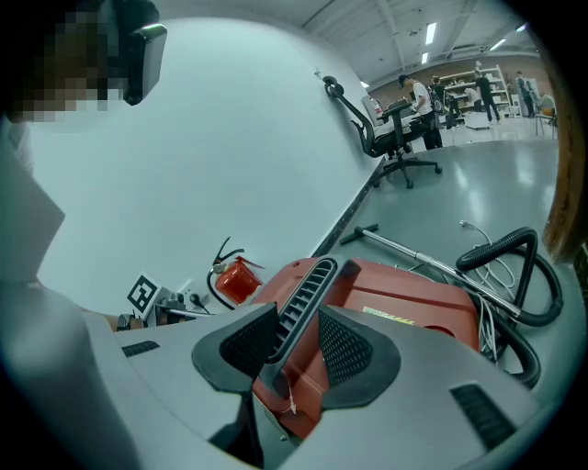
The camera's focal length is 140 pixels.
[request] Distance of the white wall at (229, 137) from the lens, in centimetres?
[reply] 49.7 cm
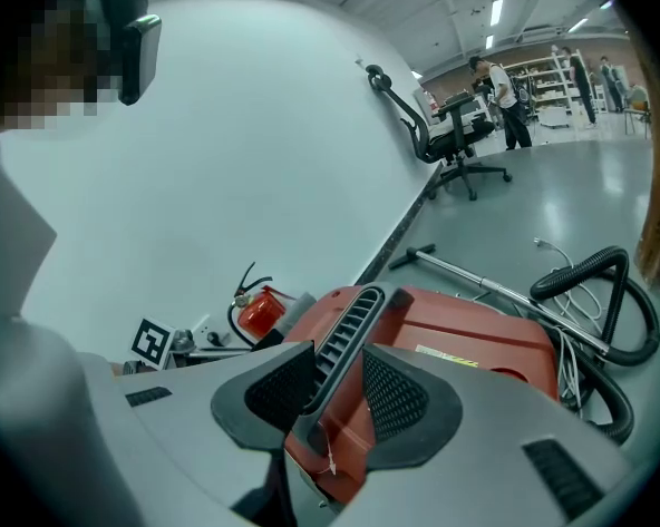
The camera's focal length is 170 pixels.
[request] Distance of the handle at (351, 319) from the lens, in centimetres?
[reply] 12.1 cm
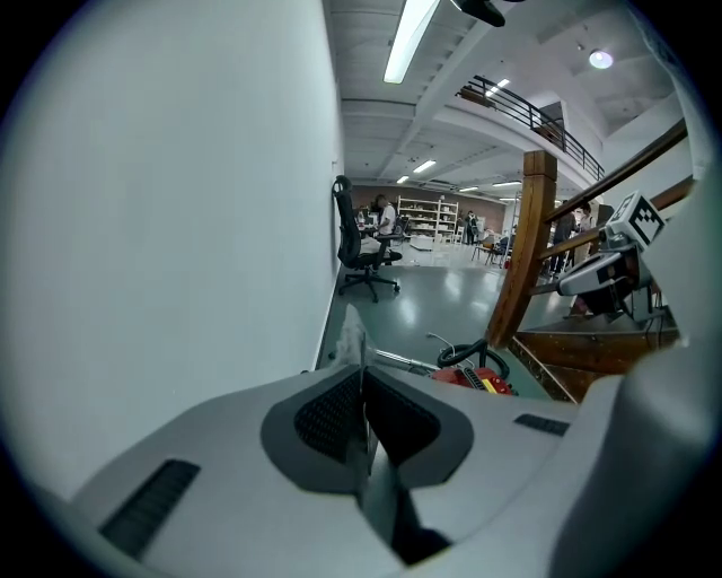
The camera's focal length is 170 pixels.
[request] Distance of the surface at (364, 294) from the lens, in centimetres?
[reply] 178.5 cm
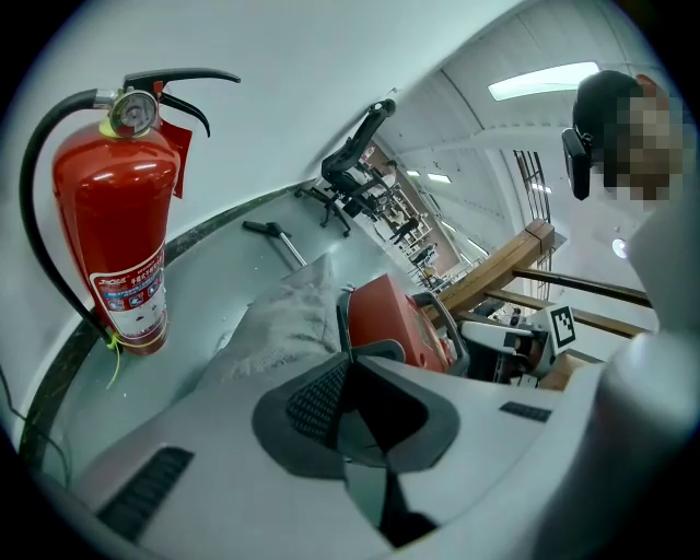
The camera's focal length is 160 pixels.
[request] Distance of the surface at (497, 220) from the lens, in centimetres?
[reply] 308.5 cm
